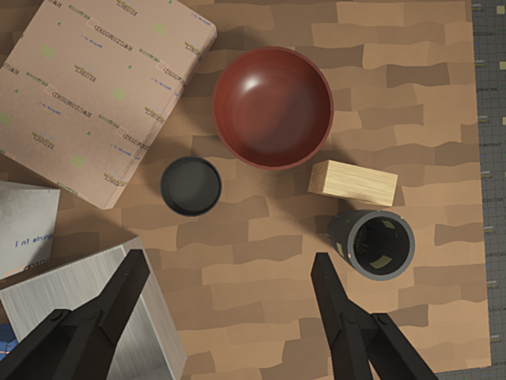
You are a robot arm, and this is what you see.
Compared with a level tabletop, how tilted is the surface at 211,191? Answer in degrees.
0
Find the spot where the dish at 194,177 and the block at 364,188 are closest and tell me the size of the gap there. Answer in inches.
4
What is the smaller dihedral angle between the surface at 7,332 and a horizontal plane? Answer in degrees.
90
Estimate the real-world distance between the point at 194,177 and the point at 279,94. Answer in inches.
5
